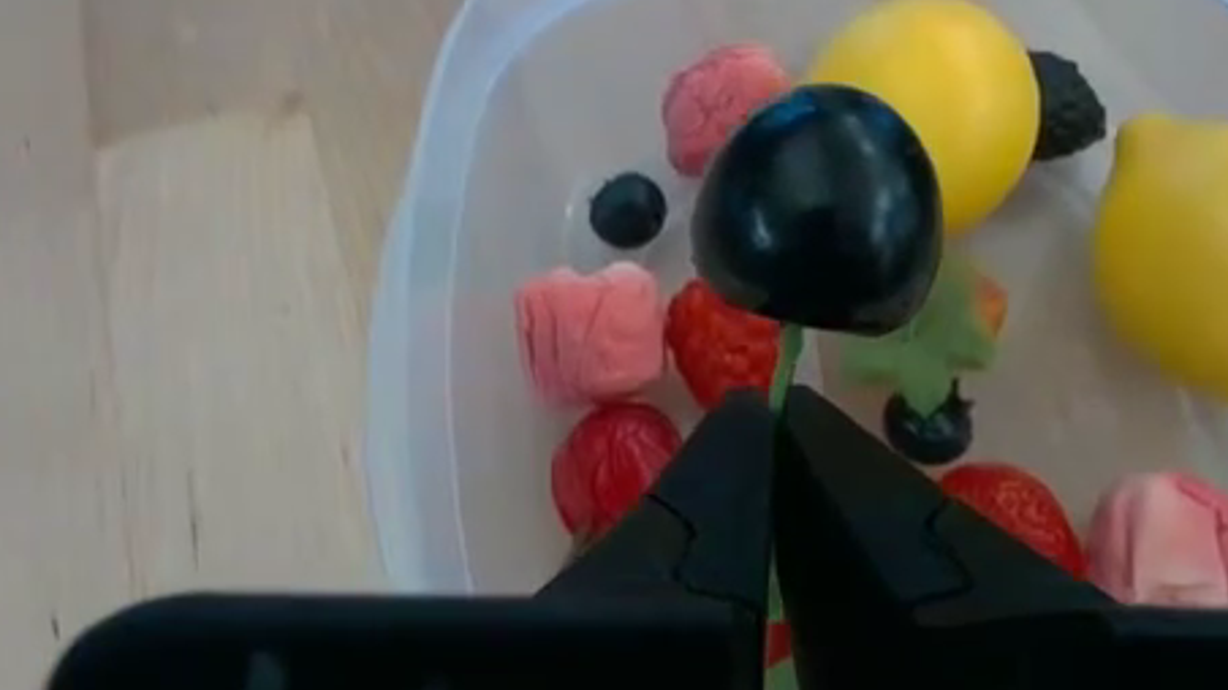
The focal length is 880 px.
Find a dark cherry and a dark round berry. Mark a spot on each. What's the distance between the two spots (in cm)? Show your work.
Dark cherry: at (819, 210), depth ≈ 9.6 cm
Dark round berry: at (631, 207), depth ≈ 18.0 cm
Offset across the image ≈ 2.7 cm
Depth offset = 18.0 − 9.6 = 8.4 cm
Distance = √(offset across the image² + depth offset²) = √(2.7² + 8.4²) = 8.8 cm
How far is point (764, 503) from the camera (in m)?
0.074
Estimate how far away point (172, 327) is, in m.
0.183
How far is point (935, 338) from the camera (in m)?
0.156
